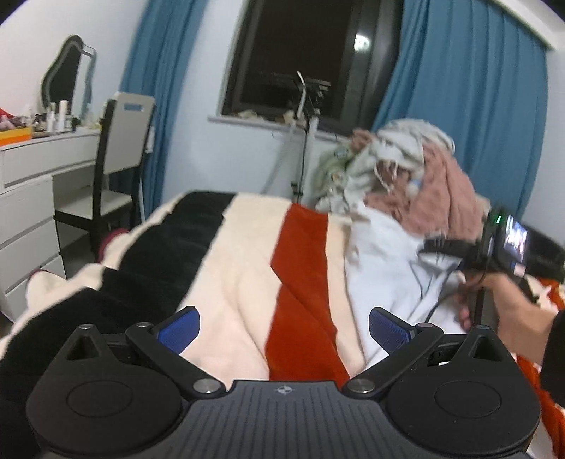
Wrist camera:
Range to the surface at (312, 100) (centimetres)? 115.3 cm
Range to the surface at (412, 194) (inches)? 41.0 in
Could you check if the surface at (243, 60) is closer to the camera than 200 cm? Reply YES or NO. YES
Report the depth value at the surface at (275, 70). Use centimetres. 143.7 cm
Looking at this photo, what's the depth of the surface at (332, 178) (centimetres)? 129.8 cm
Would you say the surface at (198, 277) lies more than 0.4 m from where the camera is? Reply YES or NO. NO
